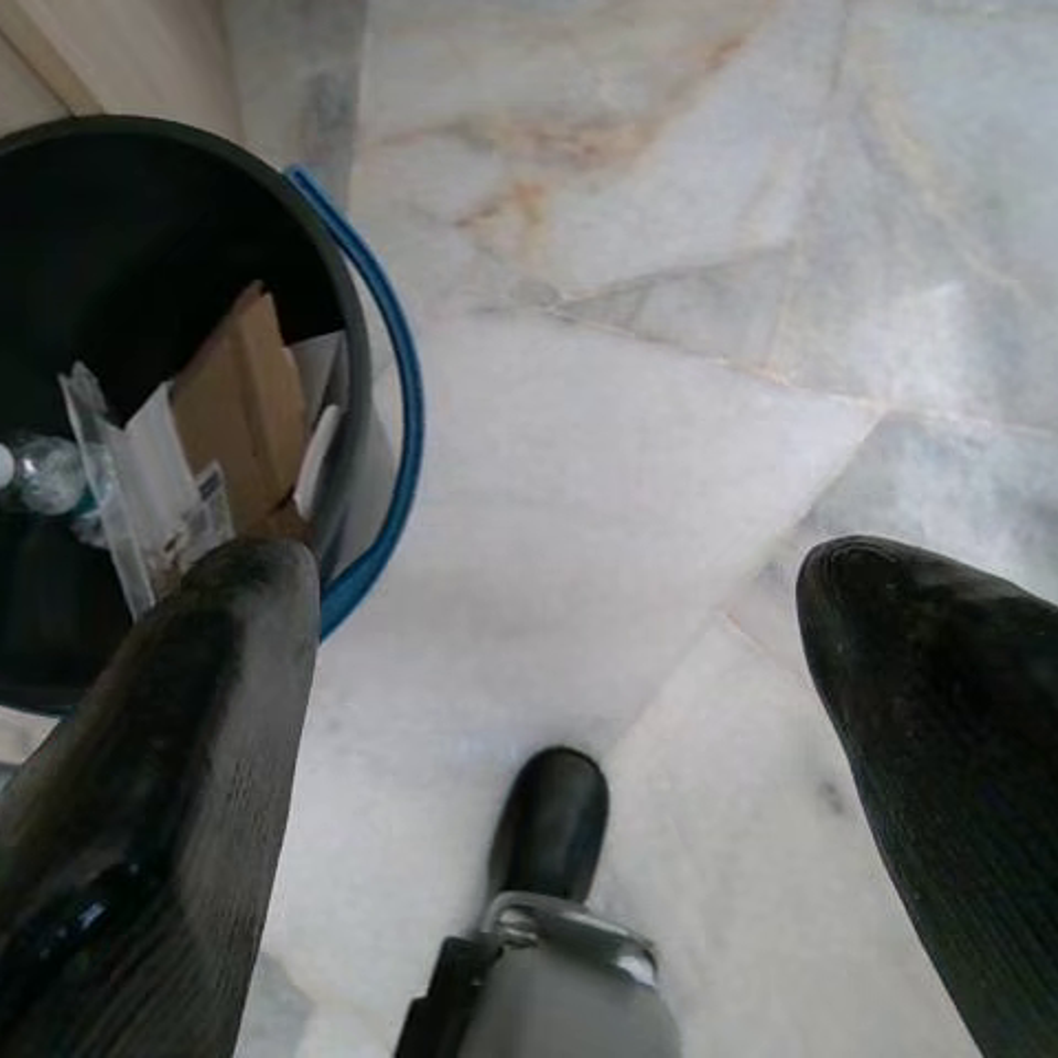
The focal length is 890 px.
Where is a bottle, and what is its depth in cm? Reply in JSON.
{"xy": [34, 472], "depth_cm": 54.0}
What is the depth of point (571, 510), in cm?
65.2
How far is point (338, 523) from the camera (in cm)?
42.7
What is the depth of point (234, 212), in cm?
45.1
